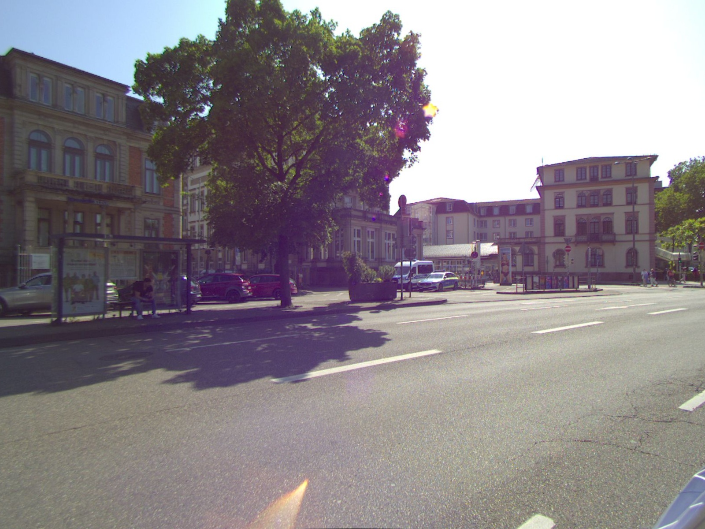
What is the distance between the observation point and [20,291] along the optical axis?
16663 millimetres

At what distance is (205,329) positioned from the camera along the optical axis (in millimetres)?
11377

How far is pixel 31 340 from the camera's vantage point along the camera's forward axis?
9643mm

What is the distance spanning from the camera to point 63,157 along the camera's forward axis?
89.0 ft

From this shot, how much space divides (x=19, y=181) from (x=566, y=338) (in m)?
28.9

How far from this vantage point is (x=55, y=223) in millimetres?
26646

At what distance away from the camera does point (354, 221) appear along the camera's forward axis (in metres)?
41.0

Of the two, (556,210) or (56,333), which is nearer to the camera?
(56,333)

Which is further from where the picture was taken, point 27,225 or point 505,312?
point 27,225

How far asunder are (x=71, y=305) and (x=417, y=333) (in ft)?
30.8

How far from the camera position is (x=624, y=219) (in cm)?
5742

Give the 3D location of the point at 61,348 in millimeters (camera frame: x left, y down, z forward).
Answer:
(5696, 1590, 8632)

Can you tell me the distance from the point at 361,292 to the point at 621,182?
179ft

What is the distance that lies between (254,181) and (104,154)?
1899 centimetres

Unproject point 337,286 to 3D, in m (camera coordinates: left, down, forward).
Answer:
(1.42, 1.96, 41.02)

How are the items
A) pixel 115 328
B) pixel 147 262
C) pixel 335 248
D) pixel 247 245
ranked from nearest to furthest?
pixel 115 328 → pixel 147 262 → pixel 247 245 → pixel 335 248

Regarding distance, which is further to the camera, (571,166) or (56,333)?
(571,166)

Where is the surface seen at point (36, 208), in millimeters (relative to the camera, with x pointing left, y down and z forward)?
(17280, -2946, 24124)

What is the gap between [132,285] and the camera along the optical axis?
42.5 ft

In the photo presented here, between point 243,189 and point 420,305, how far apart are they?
8158 millimetres

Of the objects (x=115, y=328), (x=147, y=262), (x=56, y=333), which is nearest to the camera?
(x=56, y=333)

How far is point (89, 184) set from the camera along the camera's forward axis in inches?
1109

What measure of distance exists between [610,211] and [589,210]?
250 cm
